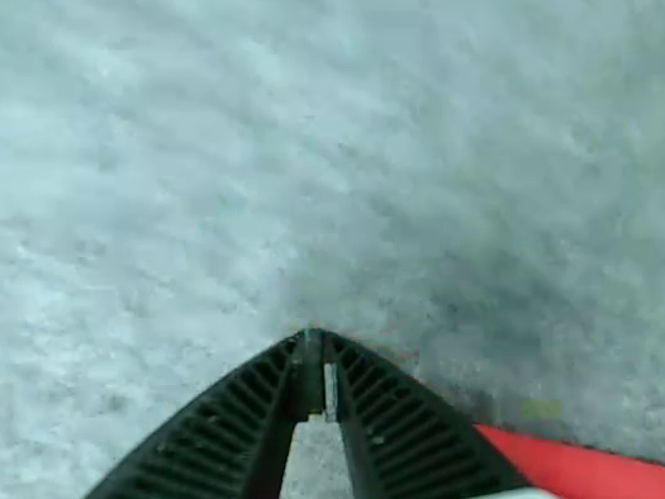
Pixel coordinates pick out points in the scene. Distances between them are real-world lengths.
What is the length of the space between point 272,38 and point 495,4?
0.132 feet

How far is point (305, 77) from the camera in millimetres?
108

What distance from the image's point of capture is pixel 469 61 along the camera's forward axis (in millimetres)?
106

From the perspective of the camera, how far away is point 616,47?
104 millimetres

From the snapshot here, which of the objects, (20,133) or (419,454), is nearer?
(419,454)

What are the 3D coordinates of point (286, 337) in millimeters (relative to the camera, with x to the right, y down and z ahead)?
(-9, 18, 119)

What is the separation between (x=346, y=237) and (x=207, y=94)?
0.127ft

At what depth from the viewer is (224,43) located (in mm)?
106

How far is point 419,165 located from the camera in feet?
0.370

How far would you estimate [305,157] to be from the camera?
4.45 inches

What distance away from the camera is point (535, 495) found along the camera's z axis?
7.8 centimetres

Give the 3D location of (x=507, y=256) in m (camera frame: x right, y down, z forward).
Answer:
(0.036, 0.001, 0.118)

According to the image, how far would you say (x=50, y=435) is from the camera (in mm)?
135

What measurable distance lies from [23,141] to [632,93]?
11.5 centimetres

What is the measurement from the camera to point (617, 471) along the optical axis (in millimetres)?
128

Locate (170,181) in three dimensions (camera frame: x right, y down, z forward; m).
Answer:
(-0.032, -0.013, 0.115)

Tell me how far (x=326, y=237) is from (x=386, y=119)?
2.7cm

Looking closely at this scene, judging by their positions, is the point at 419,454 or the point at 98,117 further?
the point at 98,117

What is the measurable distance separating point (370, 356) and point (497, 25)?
0.066 meters
